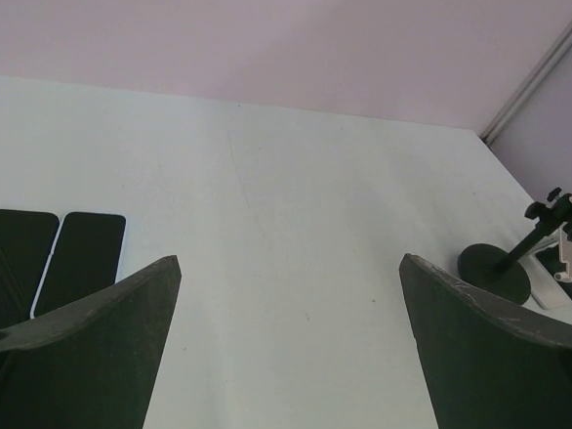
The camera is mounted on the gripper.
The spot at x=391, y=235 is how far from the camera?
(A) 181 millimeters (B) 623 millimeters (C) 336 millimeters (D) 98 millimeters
(B)

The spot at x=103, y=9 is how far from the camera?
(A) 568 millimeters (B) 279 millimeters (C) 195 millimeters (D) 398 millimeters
(A)

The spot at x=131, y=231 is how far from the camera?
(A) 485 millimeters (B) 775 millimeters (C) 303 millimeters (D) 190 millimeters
(A)

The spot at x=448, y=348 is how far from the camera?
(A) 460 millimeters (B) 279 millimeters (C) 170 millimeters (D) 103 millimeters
(D)

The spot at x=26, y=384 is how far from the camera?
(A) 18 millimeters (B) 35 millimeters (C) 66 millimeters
(C)

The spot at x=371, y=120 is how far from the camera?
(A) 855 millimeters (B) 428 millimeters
(A)

